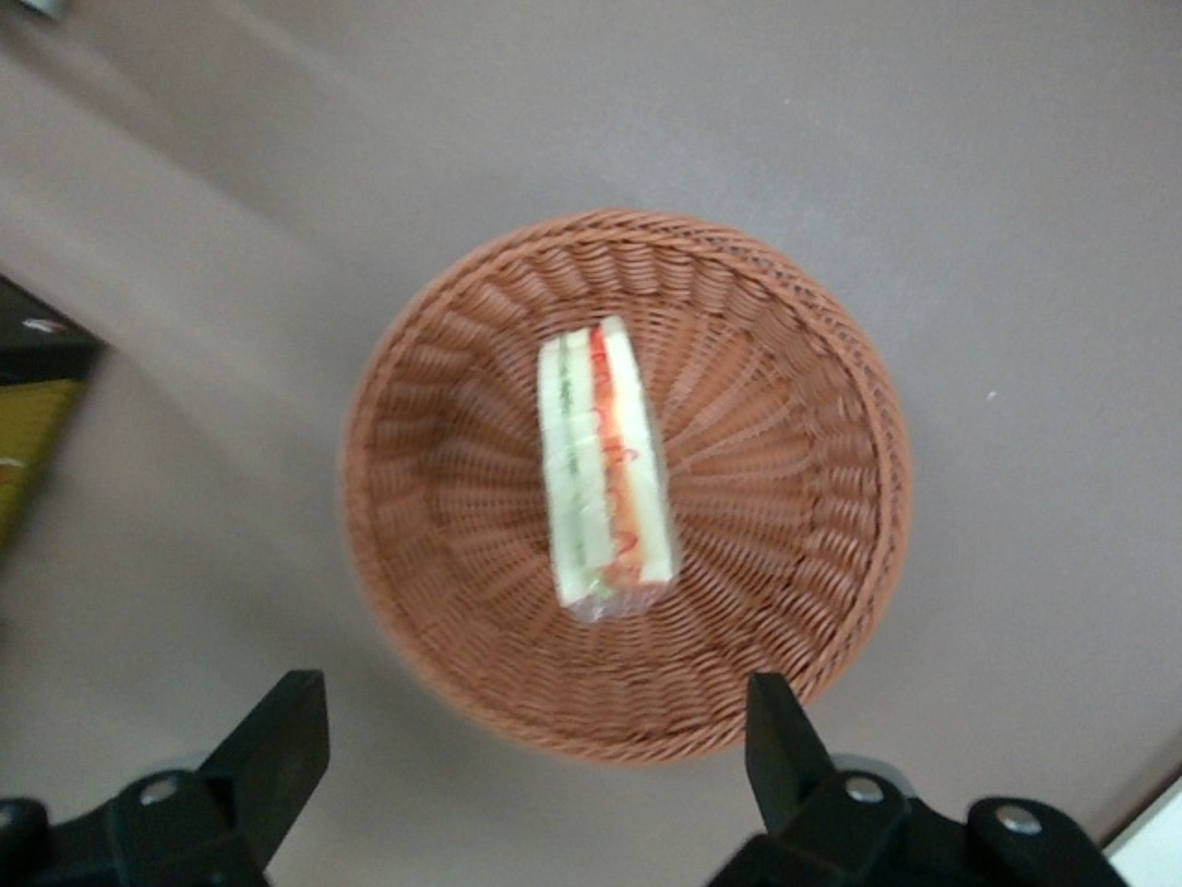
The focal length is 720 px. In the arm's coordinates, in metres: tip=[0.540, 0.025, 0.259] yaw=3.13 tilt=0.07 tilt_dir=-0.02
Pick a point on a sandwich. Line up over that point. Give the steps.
Sandwich: pixel (601, 477)
Going straight down, the gripper lands at: (588, 520)
Error right in the picture ≈ 0.005 m
Error up in the picture ≈ 0.016 m
Picture right, in the arm's axes = (cos(yaw), sin(yaw)) = (cos(3.13), sin(3.13)) = (-1.000, 0.012)
Picture up, in the arm's axes = (-sin(yaw), cos(yaw)) = (-0.012, -1.000)
Move = error right * picture right + error up * picture up = 0.005 * (-1.000, 0.012) + 0.016 * (-0.012, -1.000) = (-0.005, -0.016) m
New position = tip + move = (0.540, 0.025) + (-0.005, -0.016) = (0.535, 0.009) m
Length of the move = sqrt((-0.005)^2 + (-0.016)^2) = 0.017 m
Lined up before moving (within 0.02 m)? 0.017 < 0.02, so yes
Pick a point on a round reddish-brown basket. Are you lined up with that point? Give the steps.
Round reddish-brown basket: pixel (776, 353)
Going straight down, the gripper lands at: (588, 520)
Error right in the picture ≈ 0.095 m
Error up in the picture ≈ 0.067 m
Picture right, in the arm's axes = (cos(yaw), sin(yaw)) = (cos(3.13), sin(3.13)) = (-1.000, 0.012)
Picture up, in the arm's axes = (-sin(yaw), cos(yaw)) = (-0.012, -1.000)
Move = error right * picture right + error up * picture up = 0.095 * (-1.000, 0.012) + 0.067 * (-0.012, -1.000) = (-0.096, -0.066) m
New position = tip + move = (0.540, 0.025) + (-0.096, -0.066) = (0.444, -0.041) m
Length of the move = sqrt((-0.096)^2 + (-0.066)^2) = 0.116 m
Lined up (within 0.02 m)? 0.116 >= 0.02, so no
